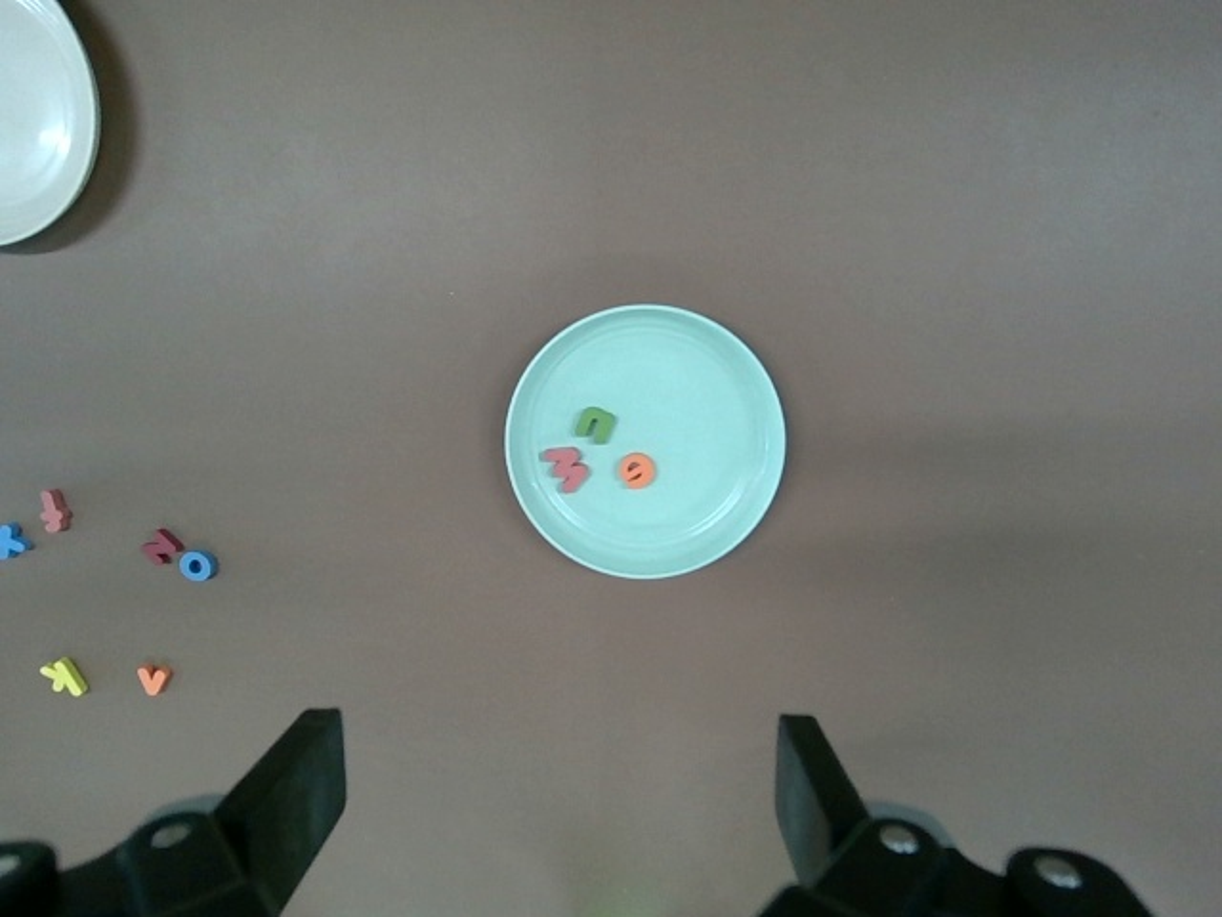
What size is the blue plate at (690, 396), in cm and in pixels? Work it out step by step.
Physical size: about 19.8 cm
Opposite edges: (505, 442), (783, 442)
Size in pixels = 783 - 505 = 278 px
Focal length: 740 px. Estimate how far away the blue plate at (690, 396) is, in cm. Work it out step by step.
Depth = focal length * physical size / size in pixels = 740 * 19.8 / 278 = 52.7 cm
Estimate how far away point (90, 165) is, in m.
0.51
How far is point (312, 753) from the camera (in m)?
0.13
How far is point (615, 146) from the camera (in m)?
0.51
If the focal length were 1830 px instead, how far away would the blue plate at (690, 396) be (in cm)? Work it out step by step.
Depth = focal length * physical size / size in pixels = 1830 * 19.8 / 278 = 130.3 cm
